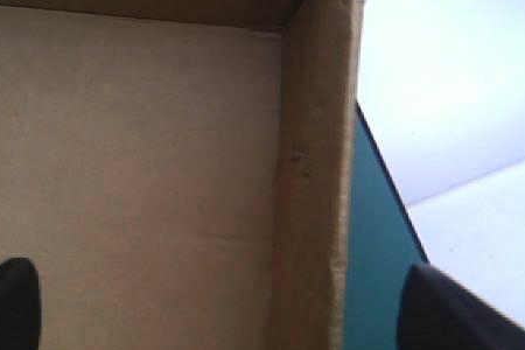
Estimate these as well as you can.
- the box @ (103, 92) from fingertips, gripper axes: Left: 2.1 inches, up: 0.2 inches, forward: 6.1 inches.
